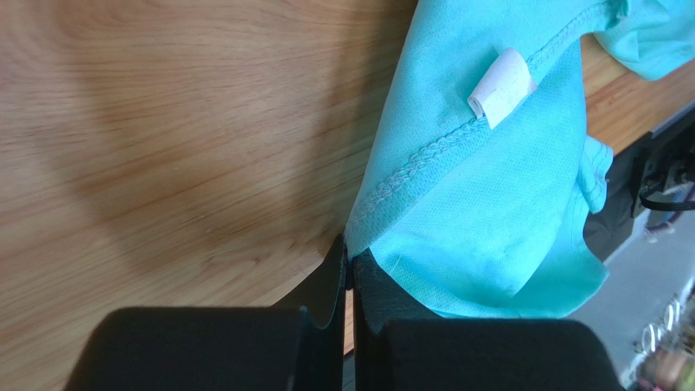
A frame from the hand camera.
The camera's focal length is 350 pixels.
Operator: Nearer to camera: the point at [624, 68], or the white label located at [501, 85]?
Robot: Closer: the white label located at [501, 85]
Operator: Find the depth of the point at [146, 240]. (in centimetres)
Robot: Its depth is about 11.0 centimetres.
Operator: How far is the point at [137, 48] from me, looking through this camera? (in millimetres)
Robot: That's 92 millimetres.
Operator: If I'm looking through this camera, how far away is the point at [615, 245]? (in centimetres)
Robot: Its depth is about 34.6 centimetres.
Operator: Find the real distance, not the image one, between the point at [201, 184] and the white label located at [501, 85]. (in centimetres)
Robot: The distance is about 10.6 centimetres.
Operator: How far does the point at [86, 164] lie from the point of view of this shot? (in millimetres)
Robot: Roughly 95 millimetres from the viewpoint.
